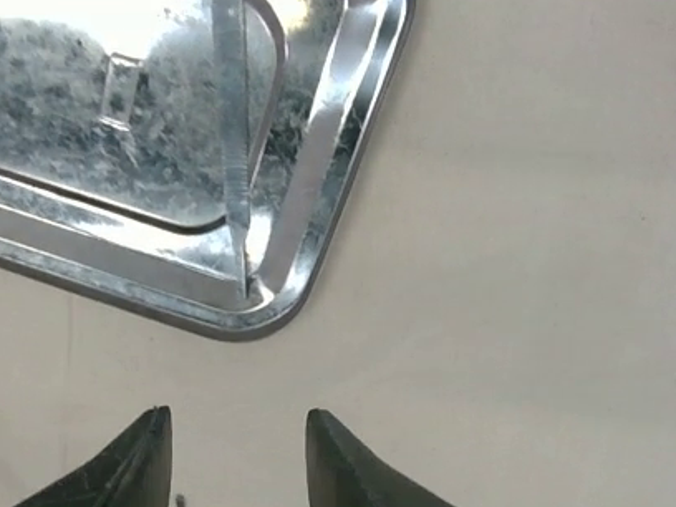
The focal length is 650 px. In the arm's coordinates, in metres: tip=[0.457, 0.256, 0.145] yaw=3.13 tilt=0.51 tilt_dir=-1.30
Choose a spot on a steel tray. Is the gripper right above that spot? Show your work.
Steel tray: pixel (125, 118)
Spot straight below the gripper: (288, 268)
Error right in the image ≈ -0.065 m
Error up in the image ≈ 0.058 m
Image right, in the arm's axes = (cos(yaw), sin(yaw)) = (cos(3.13), sin(3.13)) = (-1.000, 0.012)
Image up, in the arm's axes = (-sin(yaw), cos(yaw)) = (-0.012, -1.000)
Move = error right × image right + error up × image up = -0.065 × (-1.000, 0.012) + 0.058 × (-0.012, -1.000) = (0.064, -0.059) m
Target = tip + move = (0.457, 0.256) + (0.064, -0.059) = (0.521, 0.197) m
Length of the move = √(0.064² + (-0.059)²) = 0.087 m
Lined up (within 0.02 m)? 0.087 ≥ 0.02, so no
